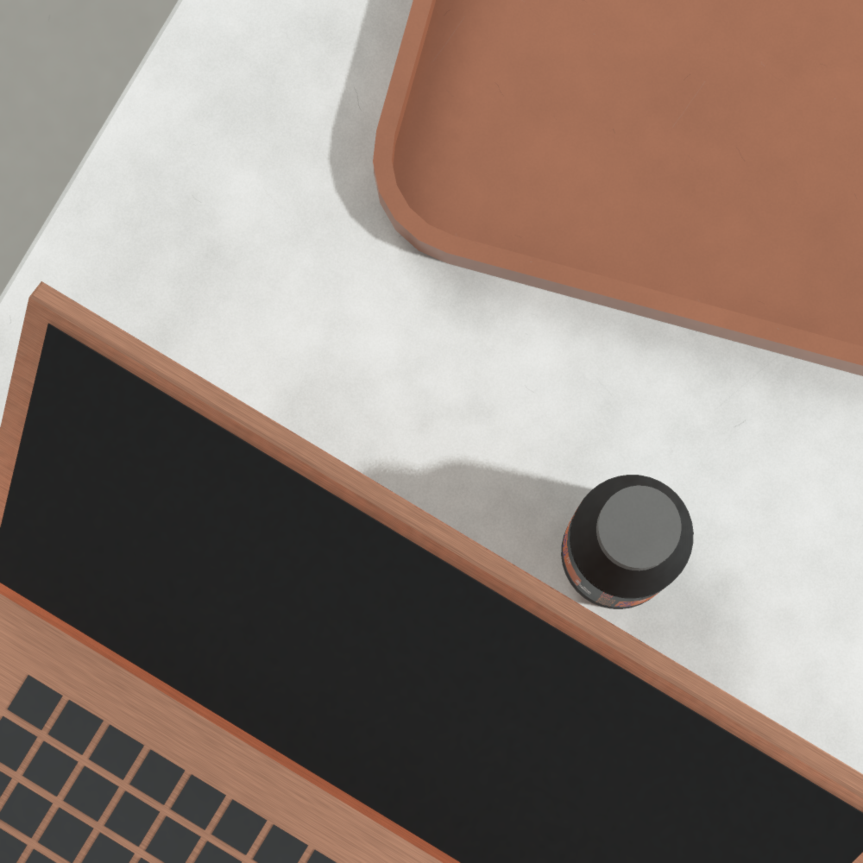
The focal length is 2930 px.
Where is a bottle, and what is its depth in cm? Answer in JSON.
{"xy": [626, 541], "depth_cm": 106.0}
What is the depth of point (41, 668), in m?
1.17
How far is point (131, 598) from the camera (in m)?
1.12
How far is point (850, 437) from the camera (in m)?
1.19
